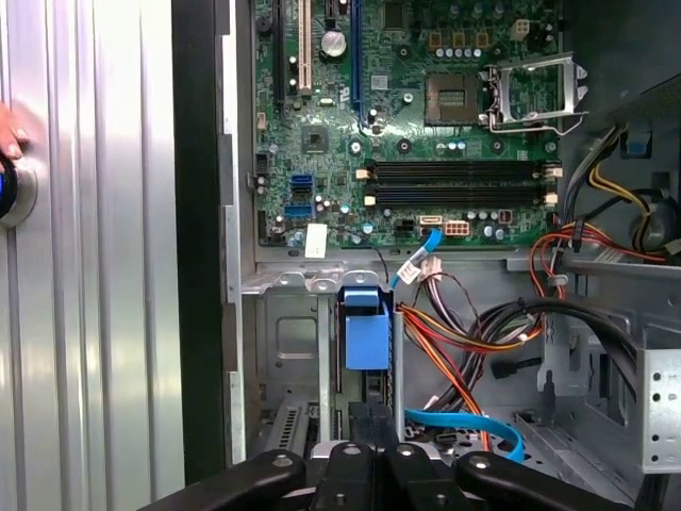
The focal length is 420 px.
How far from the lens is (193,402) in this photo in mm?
188

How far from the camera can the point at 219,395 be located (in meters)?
0.188

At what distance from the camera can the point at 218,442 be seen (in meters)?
0.189

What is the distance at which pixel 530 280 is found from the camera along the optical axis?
35.4 cm

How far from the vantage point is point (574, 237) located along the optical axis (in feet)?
0.983

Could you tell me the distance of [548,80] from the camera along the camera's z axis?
13.09 inches

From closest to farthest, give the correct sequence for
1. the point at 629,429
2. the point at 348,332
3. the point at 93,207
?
the point at 348,332
the point at 629,429
the point at 93,207

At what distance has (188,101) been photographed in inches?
7.13

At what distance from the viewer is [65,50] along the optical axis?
349mm

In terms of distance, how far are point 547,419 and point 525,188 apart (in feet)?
0.642

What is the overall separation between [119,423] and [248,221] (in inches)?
8.53

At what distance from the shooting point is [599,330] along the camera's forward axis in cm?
26.6

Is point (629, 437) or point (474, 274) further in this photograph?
point (474, 274)

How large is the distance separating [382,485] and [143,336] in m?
0.309

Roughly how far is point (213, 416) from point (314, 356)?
0.571 ft

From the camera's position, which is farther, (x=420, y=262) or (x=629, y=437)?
(x=420, y=262)

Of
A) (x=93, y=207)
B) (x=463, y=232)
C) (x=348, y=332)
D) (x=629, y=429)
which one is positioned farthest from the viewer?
(x=93, y=207)

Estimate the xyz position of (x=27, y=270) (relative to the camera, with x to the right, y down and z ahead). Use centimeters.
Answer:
(-27.0, 0.8, 35.8)

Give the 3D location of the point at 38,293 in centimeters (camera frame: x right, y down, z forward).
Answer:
(-26.1, 2.8, 35.9)

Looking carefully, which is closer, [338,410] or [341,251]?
[338,410]

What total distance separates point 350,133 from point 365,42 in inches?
2.89

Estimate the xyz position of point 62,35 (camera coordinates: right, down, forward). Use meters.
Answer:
(-0.233, -0.189, 0.348)

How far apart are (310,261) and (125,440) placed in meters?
0.230
